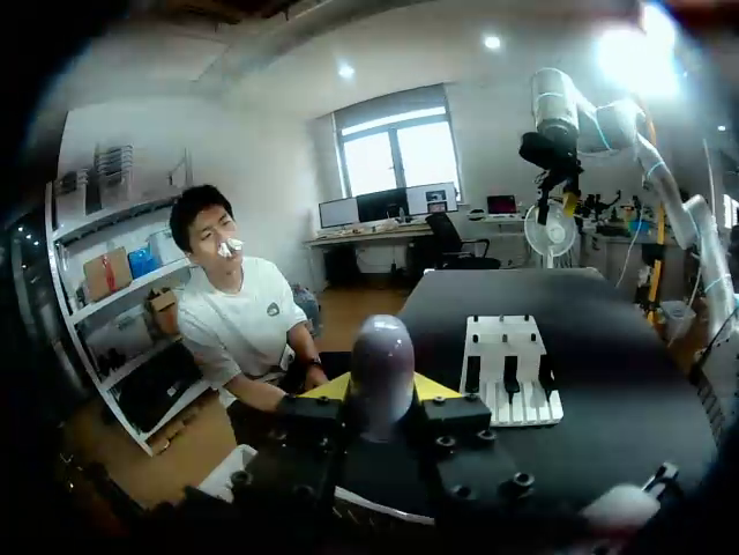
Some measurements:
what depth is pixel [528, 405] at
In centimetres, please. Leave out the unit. 26.0
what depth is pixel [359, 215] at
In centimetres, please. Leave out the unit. 297.0
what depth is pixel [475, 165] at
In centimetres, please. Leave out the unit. 253.6
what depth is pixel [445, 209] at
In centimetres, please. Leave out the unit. 259.3
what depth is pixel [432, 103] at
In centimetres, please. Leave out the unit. 240.8
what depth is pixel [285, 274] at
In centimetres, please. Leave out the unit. 268.8
